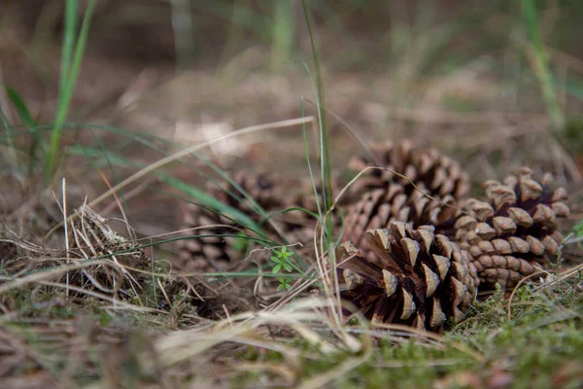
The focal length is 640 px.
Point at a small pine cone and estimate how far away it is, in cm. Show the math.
Position in the image: (409, 277)
Edge pixels: (339, 266), (475, 288)
Size in pixels = sqrt((475 - 339)^2 + (288 - 266)^2) = 138 px
Physical size ≈ 5.2 cm
Distance from the camera = focal length * physical size / size in pixels = 640 * 5.2 / 138 = 24.1 cm
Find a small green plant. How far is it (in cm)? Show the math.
Position in the image: (283, 265)
Edge pixels: (282, 246), (287, 290)
Size in pixels = sqrt((287 - 282)^2 + (290 - 246)^2) = 44 px
Physical size ≈ 1.7 cm
Distance from the camera = focal length * physical size / size in pixels = 640 * 1.7 / 44 = 24.7 cm
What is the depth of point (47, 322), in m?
0.209
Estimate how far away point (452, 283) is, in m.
0.236
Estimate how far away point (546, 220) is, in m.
0.262
